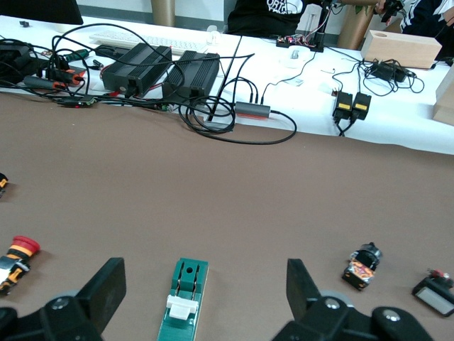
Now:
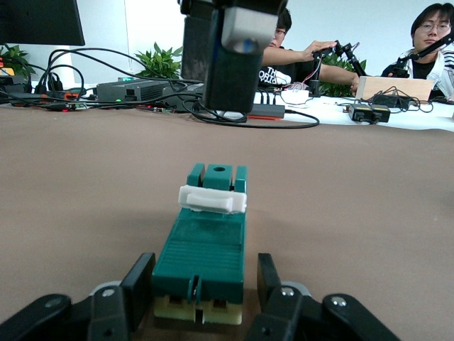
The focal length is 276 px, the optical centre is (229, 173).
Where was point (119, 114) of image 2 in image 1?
[124, 114]
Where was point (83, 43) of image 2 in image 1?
[81, 22]
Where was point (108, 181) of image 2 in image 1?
[127, 233]
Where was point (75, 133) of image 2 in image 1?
[94, 157]
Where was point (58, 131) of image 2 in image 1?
[81, 153]
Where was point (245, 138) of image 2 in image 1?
[226, 165]
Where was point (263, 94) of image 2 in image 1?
[253, 89]
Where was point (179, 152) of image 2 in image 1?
[173, 191]
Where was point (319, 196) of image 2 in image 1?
[257, 254]
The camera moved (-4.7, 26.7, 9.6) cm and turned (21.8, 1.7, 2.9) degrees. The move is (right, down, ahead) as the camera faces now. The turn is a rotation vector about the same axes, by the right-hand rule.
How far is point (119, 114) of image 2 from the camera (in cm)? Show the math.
In image 1: (124, 114)
Lens distortion: small
Corrected for the turn = (124, 114) rotated by (-21.8, -1.7, -2.9) degrees = (115, 226)
Parallax in y = 226 - 114 = 112 px
Pixels from centre = 226 - 173 = 53 px
Depth = (focal length · move down - pixels from centre · move ahead) / parallax = (276 · 26.7 - 53 · 9.6) / 112 = (7369.2 - 508.8) / 112 = 6860.4 / 112 = 61.3 cm
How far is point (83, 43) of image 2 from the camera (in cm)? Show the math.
In image 1: (81, 22)
Lens distortion: small
Corrected for the turn = (81, 22) rotated by (-21.8, -1.7, -2.9) degrees = (84, 145)
Parallax in y = 145 - 43 = 102 px
Pixels from centre = 145 - 173 = -28 px
Depth = (focal length · move down - pixels from centre · move ahead) / parallax = (276 · 26.7 - (-28) · 9.6) / 102 = (7369.2 - (-268.8)) / 102 = 7638 / 102 = 74.9 cm
